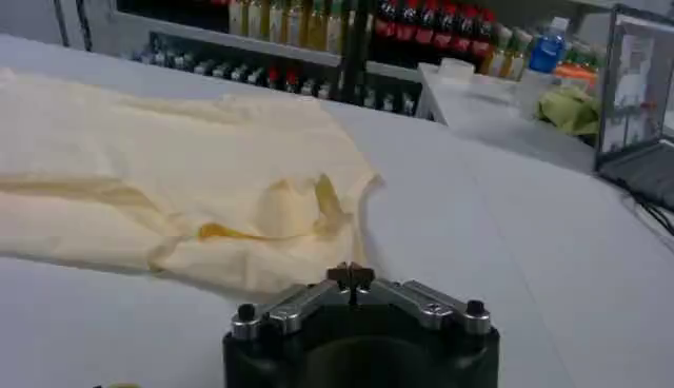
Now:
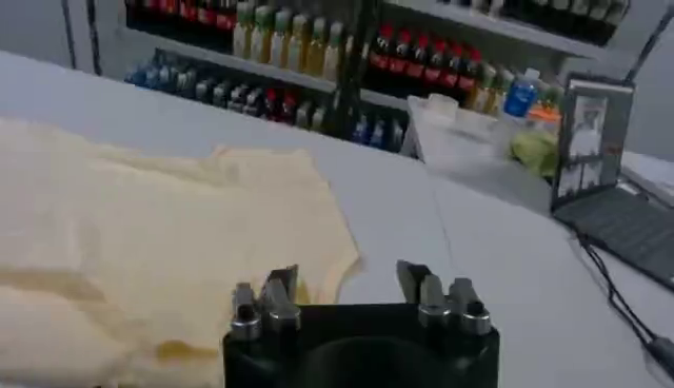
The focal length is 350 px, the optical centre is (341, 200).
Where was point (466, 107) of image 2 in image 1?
[481, 72]
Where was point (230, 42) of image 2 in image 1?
[226, 20]
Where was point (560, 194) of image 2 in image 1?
[605, 149]
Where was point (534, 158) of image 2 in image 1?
[566, 117]
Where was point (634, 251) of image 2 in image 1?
out of view
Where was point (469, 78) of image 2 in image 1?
[482, 42]
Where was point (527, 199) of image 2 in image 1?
[564, 159]
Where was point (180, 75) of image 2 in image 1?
[177, 58]
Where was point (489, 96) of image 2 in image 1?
[505, 60]
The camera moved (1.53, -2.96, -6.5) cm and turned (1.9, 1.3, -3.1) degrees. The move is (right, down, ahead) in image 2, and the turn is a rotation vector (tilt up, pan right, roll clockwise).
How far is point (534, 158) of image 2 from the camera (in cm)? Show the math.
Match in image 1: (566, 117)
Lens distortion: small
Without the rotation = (566, 117) rotated by (-1.9, -1.3, 3.1) degrees = (557, 142)
Disparity in x = 557 - 534 = 23 px
Pixels from centre = 557 - 341 = 216 px
Depth = (focal length * move right - pixels from centre * move ahead) / disparity = (350 * 1.53 - 216 * (-6.5)) / 23 = (535.5 - (-1404)) / 23 = 1939.5 / 23 = 84.3 cm
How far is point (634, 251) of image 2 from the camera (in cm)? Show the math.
Match in image 1: out of view, so can't triangulate
Depth by eye ~ 58.7 cm
